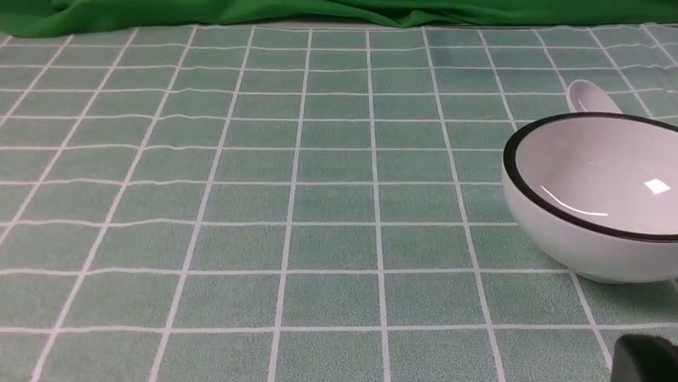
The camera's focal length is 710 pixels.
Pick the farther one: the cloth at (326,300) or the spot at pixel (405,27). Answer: The more distant is the spot at pixel (405,27).
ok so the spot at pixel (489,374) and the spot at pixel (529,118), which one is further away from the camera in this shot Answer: the spot at pixel (529,118)
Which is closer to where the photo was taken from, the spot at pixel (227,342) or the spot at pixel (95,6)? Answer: That's the spot at pixel (227,342).
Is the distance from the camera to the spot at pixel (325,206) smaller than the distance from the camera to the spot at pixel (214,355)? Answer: no
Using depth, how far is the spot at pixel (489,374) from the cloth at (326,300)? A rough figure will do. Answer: Around 8cm.
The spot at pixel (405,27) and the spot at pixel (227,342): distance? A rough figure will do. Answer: The distance is about 38cm.
